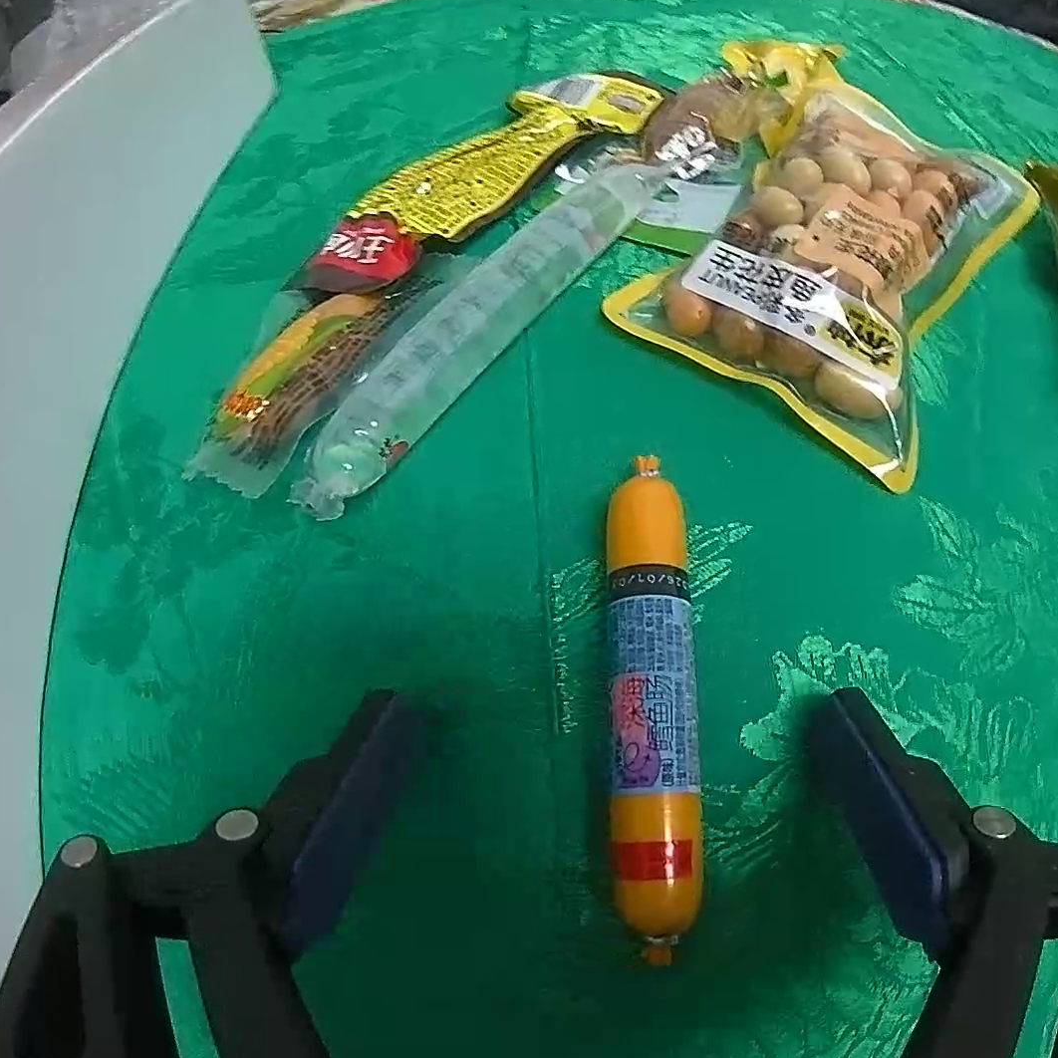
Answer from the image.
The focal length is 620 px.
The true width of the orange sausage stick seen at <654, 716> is 16 mm.
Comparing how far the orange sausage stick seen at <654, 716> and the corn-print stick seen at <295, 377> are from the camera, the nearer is the orange sausage stick.
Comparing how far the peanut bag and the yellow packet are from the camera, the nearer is the peanut bag.
